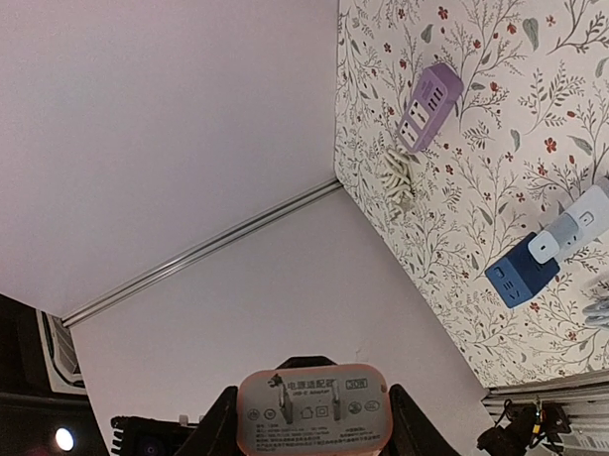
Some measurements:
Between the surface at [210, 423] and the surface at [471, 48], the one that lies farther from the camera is the surface at [471, 48].
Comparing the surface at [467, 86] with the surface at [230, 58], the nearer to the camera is the surface at [467, 86].
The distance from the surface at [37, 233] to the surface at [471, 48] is 32.2 in.
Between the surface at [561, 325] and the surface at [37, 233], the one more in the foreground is the surface at [561, 325].
